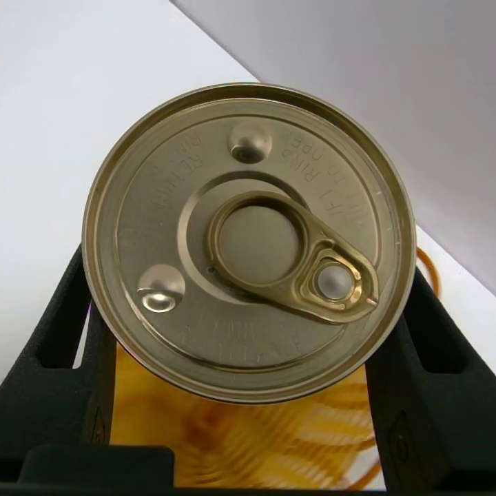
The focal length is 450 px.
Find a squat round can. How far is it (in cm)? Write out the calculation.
Pixel: (247, 245)
Edges: (248, 83), (248, 403)
Size in pixels = 403 − 83 = 320 px
True size ≈ 6.7 cm
Distance = focal length × true size ÷ size in pixels = 450 × 6.7 ÷ 320 = 9.4 cm
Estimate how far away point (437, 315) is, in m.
0.094
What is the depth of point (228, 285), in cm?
8.8
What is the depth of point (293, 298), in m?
0.085
